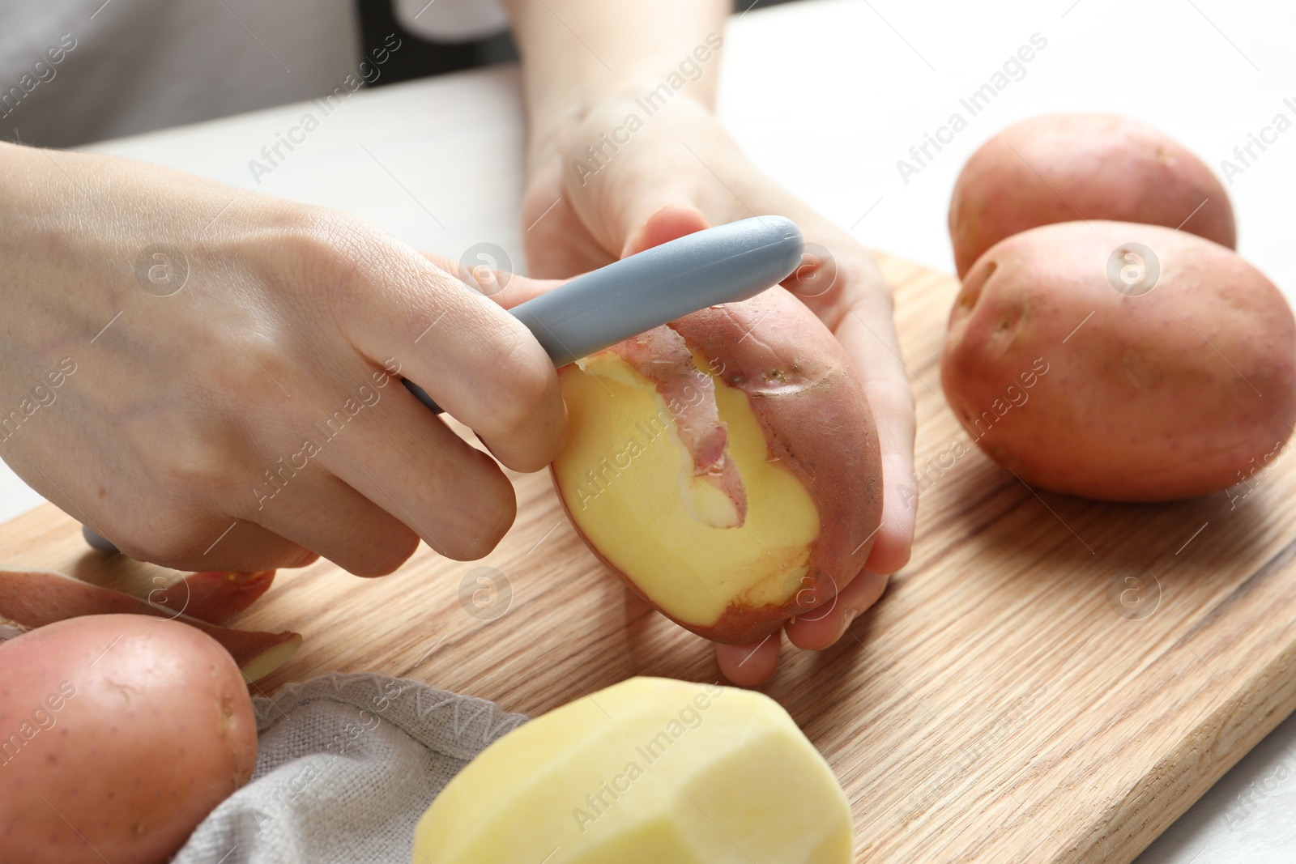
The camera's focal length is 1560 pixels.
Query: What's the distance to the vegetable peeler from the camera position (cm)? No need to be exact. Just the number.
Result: 33
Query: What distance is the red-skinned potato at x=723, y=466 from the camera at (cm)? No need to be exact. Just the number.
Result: 35
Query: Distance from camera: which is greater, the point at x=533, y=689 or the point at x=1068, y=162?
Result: point at x=1068, y=162
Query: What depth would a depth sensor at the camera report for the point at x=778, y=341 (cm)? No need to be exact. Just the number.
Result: 36
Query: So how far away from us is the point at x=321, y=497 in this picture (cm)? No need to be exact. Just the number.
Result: 37
